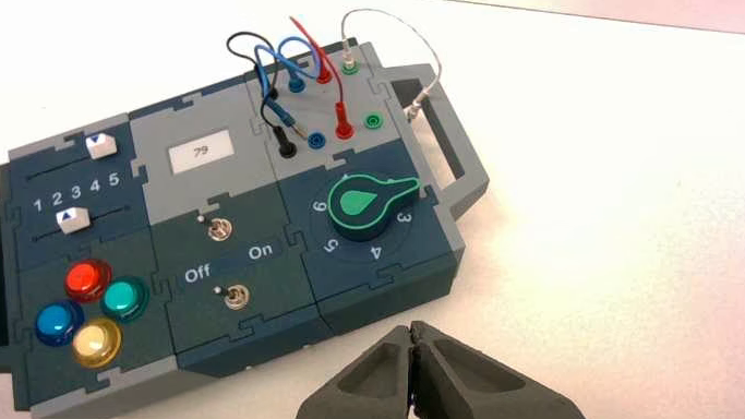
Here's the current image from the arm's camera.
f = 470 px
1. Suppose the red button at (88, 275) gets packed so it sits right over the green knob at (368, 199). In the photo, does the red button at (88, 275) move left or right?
right
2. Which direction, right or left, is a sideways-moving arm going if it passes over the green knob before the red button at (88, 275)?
left
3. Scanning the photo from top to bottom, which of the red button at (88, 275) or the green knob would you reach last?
the red button
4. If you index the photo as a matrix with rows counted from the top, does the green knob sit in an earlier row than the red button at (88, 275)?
yes
